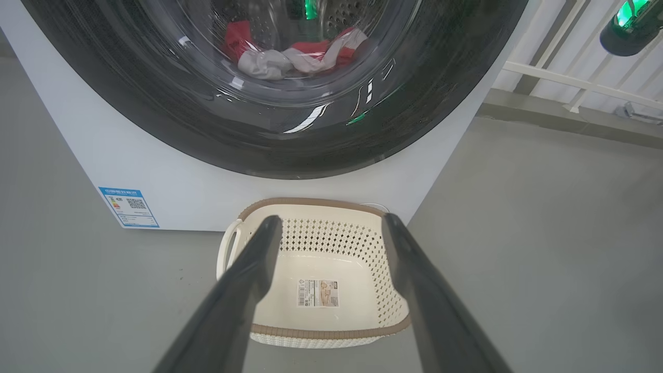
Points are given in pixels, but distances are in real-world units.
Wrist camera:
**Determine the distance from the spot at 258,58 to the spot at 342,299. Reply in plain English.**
The spot at 258,58 and the spot at 342,299 are 44.4cm apart.

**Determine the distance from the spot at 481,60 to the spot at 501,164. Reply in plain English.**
The spot at 481,60 and the spot at 501,164 are 87.6cm apart.

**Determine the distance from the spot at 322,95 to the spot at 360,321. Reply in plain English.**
The spot at 322,95 and the spot at 360,321 are 39.8cm apart.

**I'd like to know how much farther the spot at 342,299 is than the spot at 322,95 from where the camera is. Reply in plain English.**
Subtracting the depth of the spot at 322,95 from that of the spot at 342,299 gives 14.6cm.

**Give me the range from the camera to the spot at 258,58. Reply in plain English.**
From the lens, the spot at 258,58 is about 36.7cm away.

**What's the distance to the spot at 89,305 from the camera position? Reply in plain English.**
The z-distance from the camera to the spot at 89,305 is 41.1cm.

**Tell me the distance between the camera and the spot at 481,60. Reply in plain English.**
From the viewpoint of this photo, the spot at 481,60 is 26.5cm away.

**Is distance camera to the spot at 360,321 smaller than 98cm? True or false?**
true

